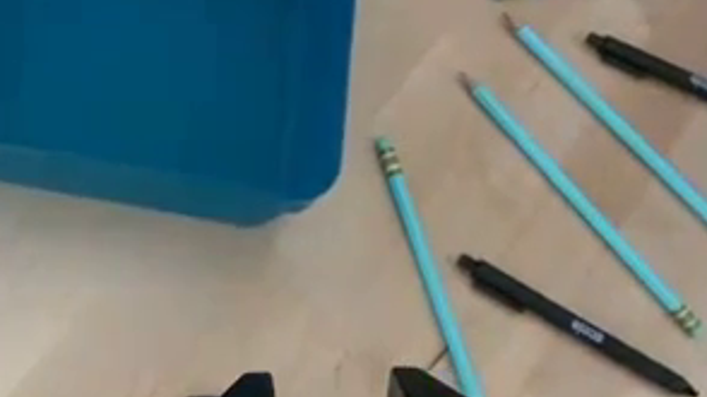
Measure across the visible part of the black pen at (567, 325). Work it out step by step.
Physical size ≈ 14.4 cm
Opposite edges: (457, 261), (690, 396)
Apparent size = √((690 - 457)² + (396 - 261)²) = 269 px
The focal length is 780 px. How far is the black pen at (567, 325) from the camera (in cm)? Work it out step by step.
Distance = focal length × physical size / apparent size = 780 × 14.4 / 269 = 41.8 cm
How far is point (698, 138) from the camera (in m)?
0.446
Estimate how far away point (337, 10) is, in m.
0.361
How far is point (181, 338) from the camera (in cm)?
35.6
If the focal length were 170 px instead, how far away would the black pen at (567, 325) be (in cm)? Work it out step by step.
Distance = focal length × physical size / apparent size = 170 × 14.4 / 269 = 9.1 cm
